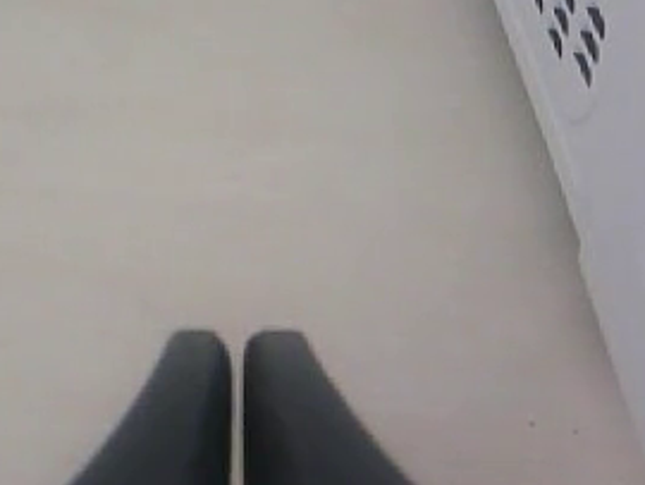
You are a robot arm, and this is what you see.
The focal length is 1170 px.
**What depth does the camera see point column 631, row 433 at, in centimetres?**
~39.4 cm.

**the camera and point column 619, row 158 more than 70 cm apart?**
No.

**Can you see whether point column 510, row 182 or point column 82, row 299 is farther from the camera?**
Point column 510, row 182.

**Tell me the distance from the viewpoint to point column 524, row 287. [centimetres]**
~44.9 cm.

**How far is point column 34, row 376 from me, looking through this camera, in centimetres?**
~37.8 cm.

